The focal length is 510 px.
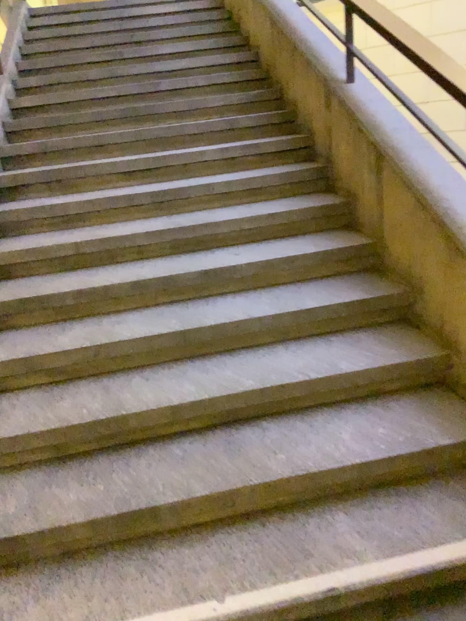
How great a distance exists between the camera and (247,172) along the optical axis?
3.14 metres

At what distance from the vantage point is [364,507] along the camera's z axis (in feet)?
5.61

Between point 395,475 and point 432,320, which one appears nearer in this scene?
point 395,475

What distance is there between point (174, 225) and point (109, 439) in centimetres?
123

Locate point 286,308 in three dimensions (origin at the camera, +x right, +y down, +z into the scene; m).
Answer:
(0.24, 0.02, 2.24)

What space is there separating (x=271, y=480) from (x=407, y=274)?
43.3 inches

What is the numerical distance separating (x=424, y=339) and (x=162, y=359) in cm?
110

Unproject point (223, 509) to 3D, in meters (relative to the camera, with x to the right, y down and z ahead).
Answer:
(-0.03, 0.69, 1.73)

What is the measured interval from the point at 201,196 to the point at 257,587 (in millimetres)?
2129

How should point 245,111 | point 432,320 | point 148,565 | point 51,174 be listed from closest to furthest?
point 148,565, point 432,320, point 51,174, point 245,111

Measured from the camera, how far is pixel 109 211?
290 cm

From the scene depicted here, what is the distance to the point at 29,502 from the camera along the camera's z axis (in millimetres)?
1683

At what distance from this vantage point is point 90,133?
3486 mm

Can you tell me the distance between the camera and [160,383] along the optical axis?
6.66 feet

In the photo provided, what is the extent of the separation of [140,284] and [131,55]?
9.22 ft

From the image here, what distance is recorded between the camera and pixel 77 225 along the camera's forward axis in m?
2.81

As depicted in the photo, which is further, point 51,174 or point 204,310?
point 51,174

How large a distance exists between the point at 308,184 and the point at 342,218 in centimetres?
42

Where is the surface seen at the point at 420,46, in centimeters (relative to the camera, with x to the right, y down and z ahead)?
(75, -103, 206)

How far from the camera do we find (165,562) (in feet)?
5.21

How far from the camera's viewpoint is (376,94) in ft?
8.61

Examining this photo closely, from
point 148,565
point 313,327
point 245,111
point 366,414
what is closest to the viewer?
point 148,565

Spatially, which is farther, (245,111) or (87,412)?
(245,111)
